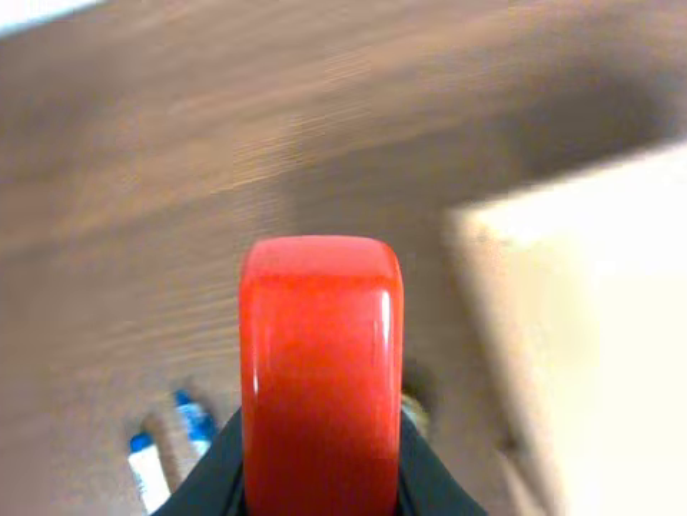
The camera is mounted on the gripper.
Tell me the distance from the camera to the red roll at (319, 366). Round it.
Answer: 6 cm.
What's the z-distance of pixel (142, 297) from the camera? Round it.
Answer: 31 cm.
Pixel (666, 351) closer than 17 cm to the lens? Write 1 for yes and 0 for no.
Answer: 0
Does the gap between the lens and pixel (244, 141) exceed 10 cm? Write 1 for yes and 0 for no.
Answer: 1
